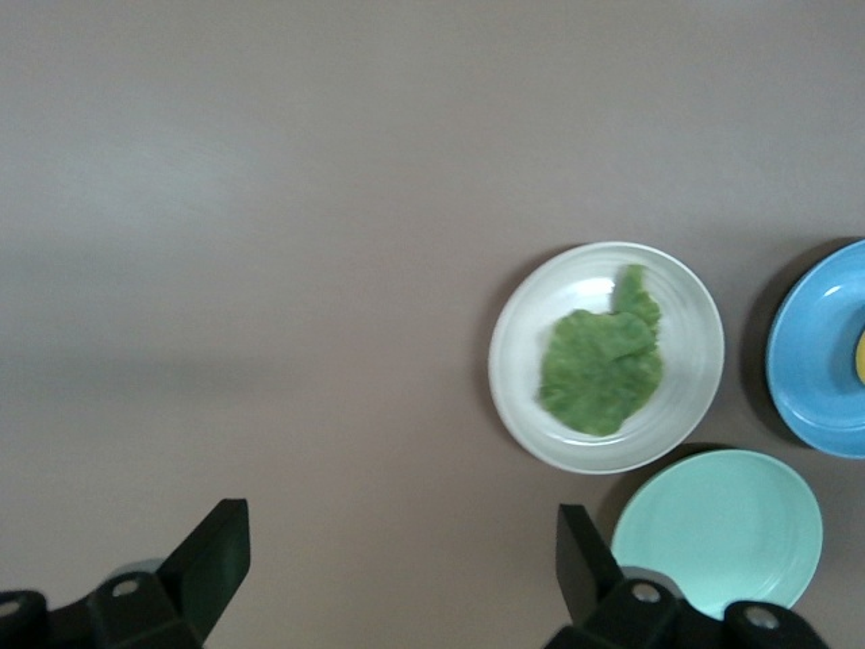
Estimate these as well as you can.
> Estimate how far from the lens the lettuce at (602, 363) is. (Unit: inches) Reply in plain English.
The lettuce at (602, 363) lies at roughly 17.1 inches from the camera.
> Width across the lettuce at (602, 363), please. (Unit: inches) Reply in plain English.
To grasp the lettuce at (602, 363), the gripper must open about 4.5 inches.
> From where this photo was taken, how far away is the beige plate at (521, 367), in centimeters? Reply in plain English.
The beige plate at (521, 367) has a depth from the camera of 43.3 centimeters.
